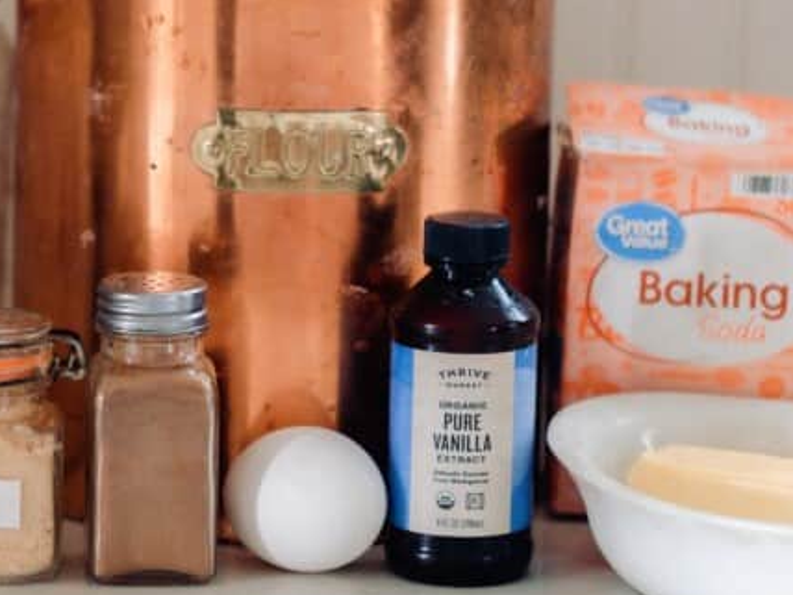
Whats the length of the vanilla extract bottle
Use m. Tell me briefly.

The estimated length of the vanilla extract bottle is 0.13 metres.

At what distance from the camera does the baking soda box appear (m)? Tell me briefly.

In this image, the depth of the baking soda box is roughly 1.43 metres.

Estimate depth: the vanilla extract bottle. Use m. Tell me briefly.

The vanilla extract bottle appears at a camera distance of 1.38 metres.

Wider than 0.03 metres? I mean the vanilla extract bottle.

yes

